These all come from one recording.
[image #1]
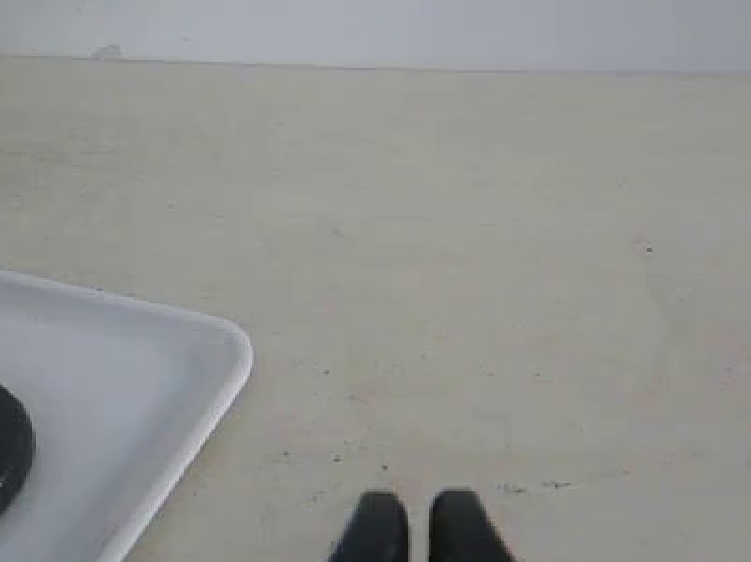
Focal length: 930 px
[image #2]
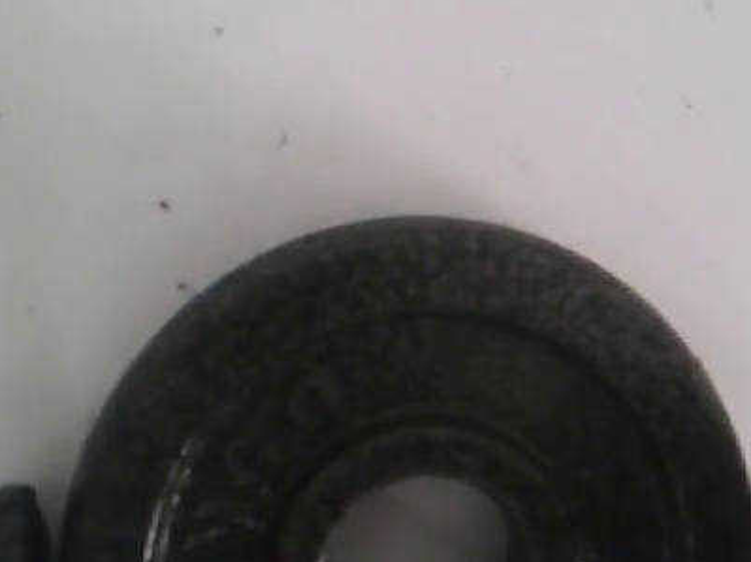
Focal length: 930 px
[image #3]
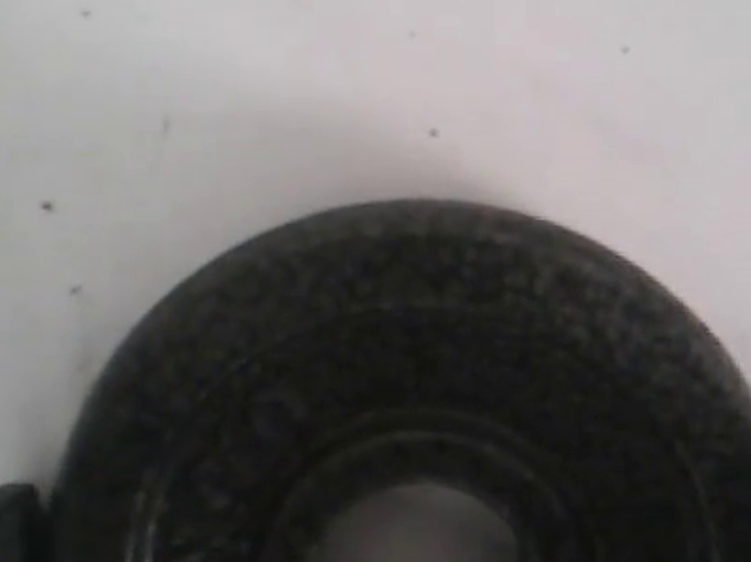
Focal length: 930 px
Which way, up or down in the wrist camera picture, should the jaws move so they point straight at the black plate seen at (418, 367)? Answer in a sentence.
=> Pointing the TCP at the black plate seen at (418, 367) means moving it in the image up.
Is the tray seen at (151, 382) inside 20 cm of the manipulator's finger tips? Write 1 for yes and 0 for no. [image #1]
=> 0
